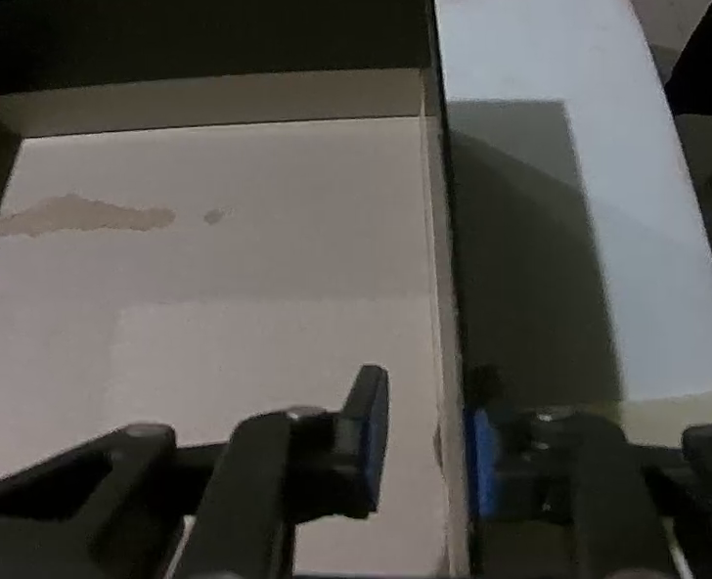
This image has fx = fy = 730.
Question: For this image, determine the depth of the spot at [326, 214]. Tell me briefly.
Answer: I'd estimate 9.0 in.

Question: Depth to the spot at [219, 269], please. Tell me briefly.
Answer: Maybe 8.8 in.

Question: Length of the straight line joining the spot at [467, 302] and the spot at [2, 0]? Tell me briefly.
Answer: They're about 6.8 in apart.

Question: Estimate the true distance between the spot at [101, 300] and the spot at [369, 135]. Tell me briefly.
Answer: I get 4.1 in.

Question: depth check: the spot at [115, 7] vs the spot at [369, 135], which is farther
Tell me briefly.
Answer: That would be the spot at [369, 135].

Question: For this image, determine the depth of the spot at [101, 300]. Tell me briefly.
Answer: Looks like 8.7 in.

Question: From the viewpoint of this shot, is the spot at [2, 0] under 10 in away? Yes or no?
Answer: yes

